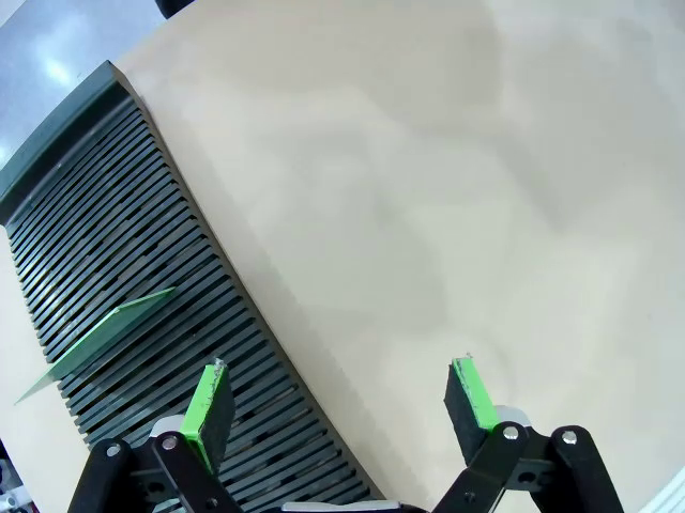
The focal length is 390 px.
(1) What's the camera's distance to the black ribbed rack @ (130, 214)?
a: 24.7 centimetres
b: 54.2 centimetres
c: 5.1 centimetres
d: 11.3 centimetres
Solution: a
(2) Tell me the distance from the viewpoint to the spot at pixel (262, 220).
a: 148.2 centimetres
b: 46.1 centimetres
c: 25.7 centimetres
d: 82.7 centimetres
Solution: c
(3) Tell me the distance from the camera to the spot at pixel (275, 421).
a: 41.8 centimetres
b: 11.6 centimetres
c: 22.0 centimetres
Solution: c
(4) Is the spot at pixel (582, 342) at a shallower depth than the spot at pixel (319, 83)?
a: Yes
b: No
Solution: a
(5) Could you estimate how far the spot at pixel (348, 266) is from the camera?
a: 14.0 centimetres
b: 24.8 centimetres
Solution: b
